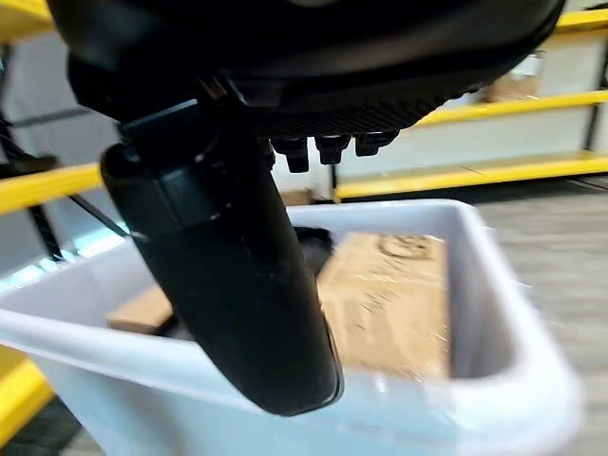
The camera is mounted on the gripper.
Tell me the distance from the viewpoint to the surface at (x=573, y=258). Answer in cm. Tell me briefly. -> Along the camera's viewing axis, the surface at (x=573, y=258) is 94.8 cm out.
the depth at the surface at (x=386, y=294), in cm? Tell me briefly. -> The z-distance from the camera to the surface at (x=386, y=294) is 29.3 cm.
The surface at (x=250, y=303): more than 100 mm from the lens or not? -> nope
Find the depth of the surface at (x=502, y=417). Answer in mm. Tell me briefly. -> From the lens, the surface at (x=502, y=417) is about 111 mm away.
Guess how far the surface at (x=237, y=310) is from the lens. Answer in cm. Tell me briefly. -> Relative to the camera, the surface at (x=237, y=310) sits at a depth of 6.2 cm.
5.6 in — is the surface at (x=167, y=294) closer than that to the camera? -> yep
